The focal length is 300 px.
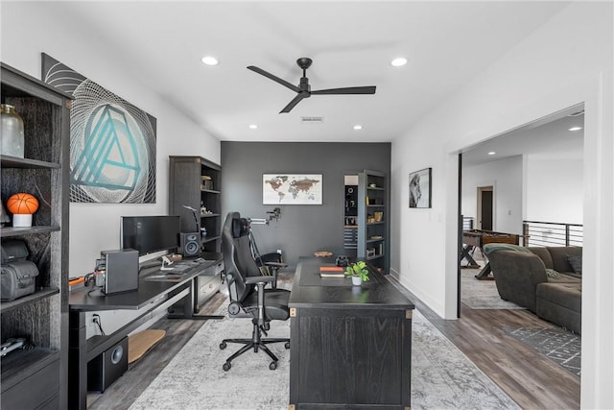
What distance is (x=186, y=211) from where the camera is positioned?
3.86m

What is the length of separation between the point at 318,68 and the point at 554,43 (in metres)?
1.76

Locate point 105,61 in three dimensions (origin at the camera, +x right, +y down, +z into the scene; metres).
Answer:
(-1.74, -1.23, 2.60)

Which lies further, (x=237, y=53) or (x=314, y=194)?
(x=314, y=194)

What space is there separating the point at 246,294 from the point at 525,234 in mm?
7053

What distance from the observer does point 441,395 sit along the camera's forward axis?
84.4 inches

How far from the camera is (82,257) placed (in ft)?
7.82

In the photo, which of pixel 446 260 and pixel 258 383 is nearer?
pixel 258 383

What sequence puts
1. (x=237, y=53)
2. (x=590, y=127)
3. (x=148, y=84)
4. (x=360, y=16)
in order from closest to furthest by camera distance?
(x=590, y=127) < (x=360, y=16) < (x=237, y=53) < (x=148, y=84)

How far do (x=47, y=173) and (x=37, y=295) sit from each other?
25.8 inches

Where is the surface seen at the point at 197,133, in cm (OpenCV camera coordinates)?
(-172, -111, 474)

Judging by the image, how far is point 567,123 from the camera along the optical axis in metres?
4.36

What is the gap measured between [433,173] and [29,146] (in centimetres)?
396

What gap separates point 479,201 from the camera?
903cm

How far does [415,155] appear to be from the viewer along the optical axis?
15.3ft

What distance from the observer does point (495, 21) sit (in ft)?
6.95

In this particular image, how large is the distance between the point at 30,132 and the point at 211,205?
10.6 ft

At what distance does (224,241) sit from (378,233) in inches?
158

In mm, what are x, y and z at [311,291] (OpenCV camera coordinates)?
(30, 606, 2123)

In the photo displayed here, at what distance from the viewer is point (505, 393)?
216cm

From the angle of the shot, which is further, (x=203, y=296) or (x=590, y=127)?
(x=203, y=296)

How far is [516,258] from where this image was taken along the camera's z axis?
3.82m

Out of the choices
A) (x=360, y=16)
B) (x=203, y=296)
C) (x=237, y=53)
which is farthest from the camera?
(x=203, y=296)
